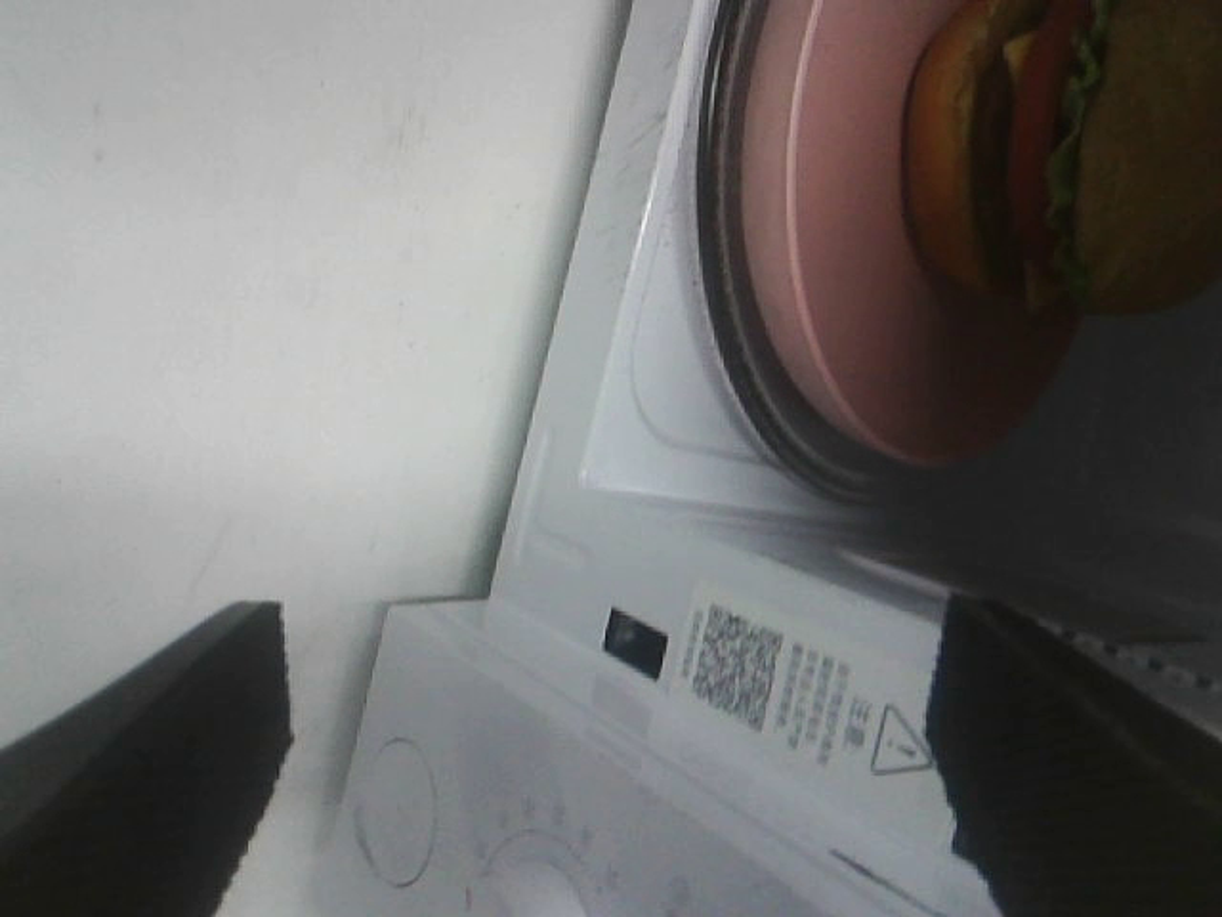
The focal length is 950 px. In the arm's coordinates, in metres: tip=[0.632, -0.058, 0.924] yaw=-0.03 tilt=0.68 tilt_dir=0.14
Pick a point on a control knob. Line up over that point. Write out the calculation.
Control knob: pixel (537, 889)
Where the gripper would land: (184, 407)
Offset right in the image ≈ 0.036 m
Offset up in the image ≈ -0.097 m
Image right, in the arm's axes = (cos(yaw), sin(yaw)) = (cos(-0.03), sin(-0.03)) = (1.000, -0.030)
Image up, in the arm's axes = (-sin(yaw), cos(yaw)) = (0.030, 1.000)
Move = offset right * image right + offset up * image up = 0.036 * (1.000, -0.030) + (-0.097) * (0.030, 1.000) = (0.033, -0.098) m
New position = tip + move = (0.632, -0.058) + (0.033, -0.098) = (0.665, -0.156) m
Length of the move = sqrt(0.033^2 + (-0.098)^2) = 0.103 m
Lined up to begin with (within 0.02 m)? 0.103 >= 0.02, so no
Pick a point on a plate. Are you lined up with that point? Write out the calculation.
Plate: pixel (860, 251)
Where the gripper would land: (184, 407)
Offset right in the image ≈ 0.193 m
Offset up in the image ≈ 0.037 m
Image right, in the arm's axes = (cos(yaw), sin(yaw)) = (cos(-0.03), sin(-0.03)) = (1.000, -0.030)
Image up, in the arm's axes = (-sin(yaw), cos(yaw)) = (0.030, 1.000)
Move = offset right * image right + offset up * image up = 0.193 * (1.000, -0.030) + 0.037 * (0.030, 1.000) = (0.194, 0.031) m
New position = tip + move = (0.632, -0.058) + (0.194, 0.031) = (0.826, -0.027) m
Length of the move = sqrt(0.194^2 + 0.031^2) = 0.196 m
Lined up (within 0.02 m)? 0.196 >= 0.02, so no
